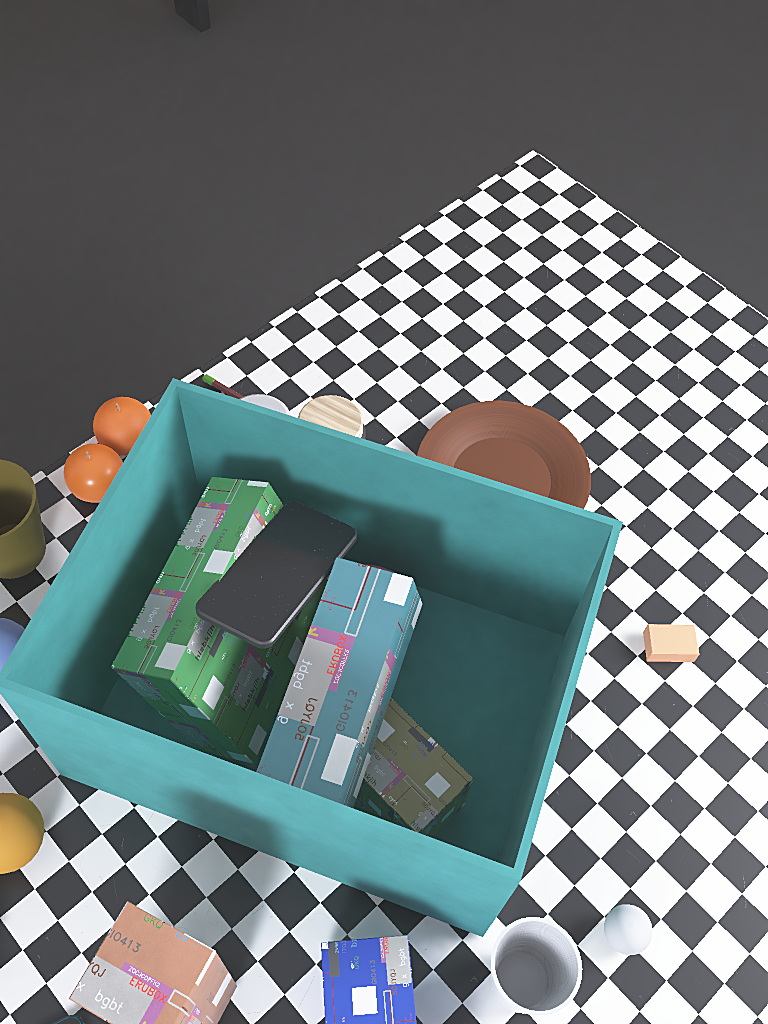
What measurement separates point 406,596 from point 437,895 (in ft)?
0.773

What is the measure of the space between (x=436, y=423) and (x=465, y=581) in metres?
0.209

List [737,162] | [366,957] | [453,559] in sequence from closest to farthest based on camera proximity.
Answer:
[366,957], [453,559], [737,162]

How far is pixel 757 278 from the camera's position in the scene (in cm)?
222.3

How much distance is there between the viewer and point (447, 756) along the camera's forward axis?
0.901 meters

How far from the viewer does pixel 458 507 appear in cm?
92.5

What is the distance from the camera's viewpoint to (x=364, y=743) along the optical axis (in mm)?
860

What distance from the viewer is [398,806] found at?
2.880ft

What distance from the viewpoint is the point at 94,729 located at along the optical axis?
2.577ft

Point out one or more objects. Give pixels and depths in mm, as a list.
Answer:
- ball [628, 929]: 880 mm
- phone [276, 574]: 892 mm

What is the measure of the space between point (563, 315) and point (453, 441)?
23.6 cm

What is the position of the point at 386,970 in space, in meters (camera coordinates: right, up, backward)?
(0.002, -0.352, -0.823)

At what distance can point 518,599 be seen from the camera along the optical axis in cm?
102.3

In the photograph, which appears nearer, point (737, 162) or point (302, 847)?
point (302, 847)

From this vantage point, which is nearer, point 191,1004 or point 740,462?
point 191,1004

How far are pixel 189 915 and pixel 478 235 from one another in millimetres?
853

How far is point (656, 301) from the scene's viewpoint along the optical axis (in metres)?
1.285

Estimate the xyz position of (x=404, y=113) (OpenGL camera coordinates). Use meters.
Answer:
(0.047, 0.910, -2.447)
